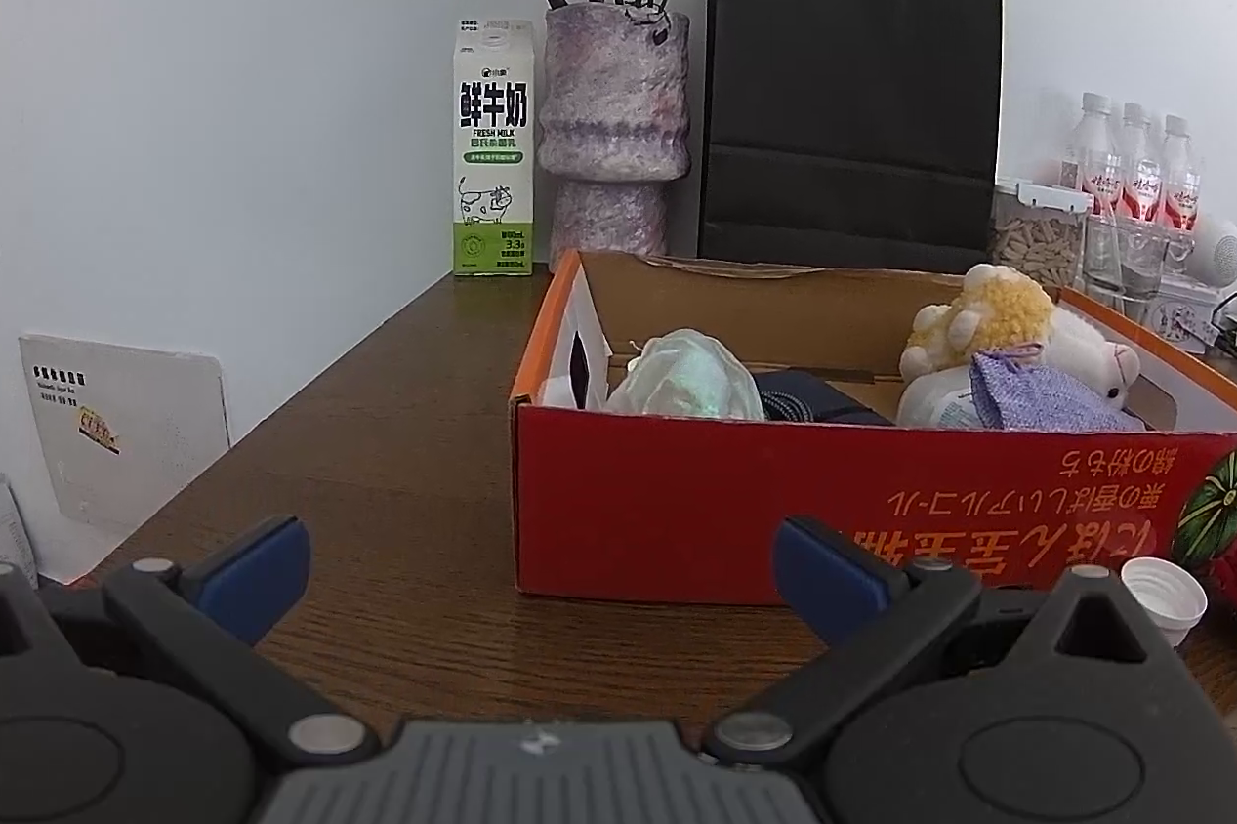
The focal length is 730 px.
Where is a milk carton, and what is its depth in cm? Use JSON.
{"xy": [491, 196], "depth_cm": 63.9}
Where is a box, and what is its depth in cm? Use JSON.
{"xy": [627, 509], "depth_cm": 21.6}
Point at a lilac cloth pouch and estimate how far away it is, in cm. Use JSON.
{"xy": [1012, 394], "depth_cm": 24.7}
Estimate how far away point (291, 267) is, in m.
0.812
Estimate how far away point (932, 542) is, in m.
0.209
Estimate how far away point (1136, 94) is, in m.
0.557
